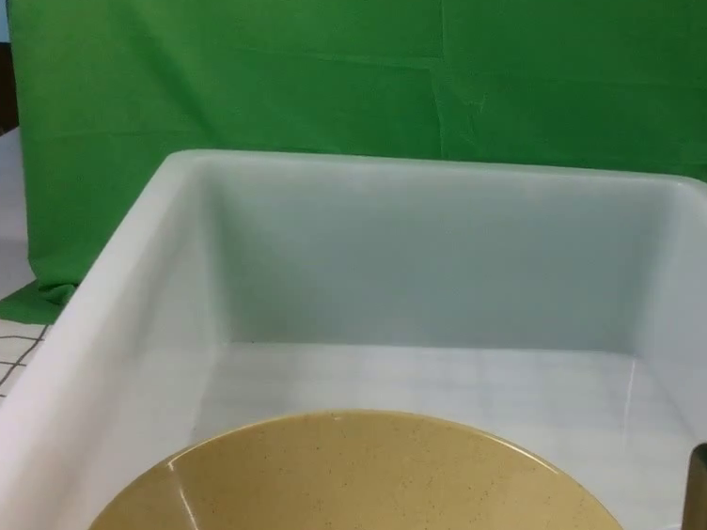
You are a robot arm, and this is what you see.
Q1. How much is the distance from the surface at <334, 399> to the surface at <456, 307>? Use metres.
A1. roughly 0.131 m

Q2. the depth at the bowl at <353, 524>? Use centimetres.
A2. roughly 40.5 cm

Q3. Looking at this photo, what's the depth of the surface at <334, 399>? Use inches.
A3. roughly 24.0 in

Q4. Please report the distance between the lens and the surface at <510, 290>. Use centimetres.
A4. roughly 66.6 cm

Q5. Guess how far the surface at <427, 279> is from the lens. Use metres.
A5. roughly 0.665 m

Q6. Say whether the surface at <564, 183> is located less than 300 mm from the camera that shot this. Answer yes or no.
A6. no

